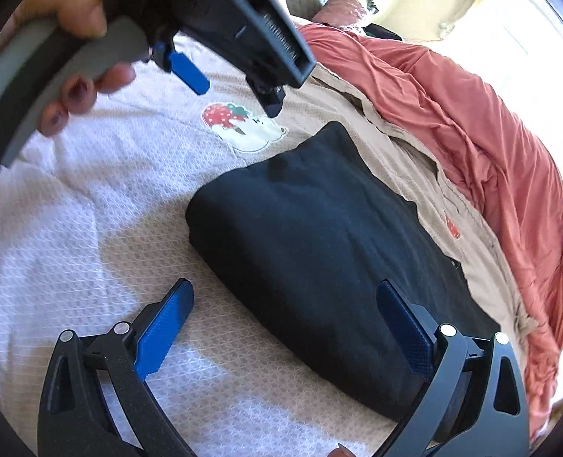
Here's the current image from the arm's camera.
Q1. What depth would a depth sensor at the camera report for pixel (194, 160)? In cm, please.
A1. 16.4

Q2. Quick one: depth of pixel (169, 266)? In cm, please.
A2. 11.1

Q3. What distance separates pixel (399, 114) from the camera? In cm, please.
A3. 42.2

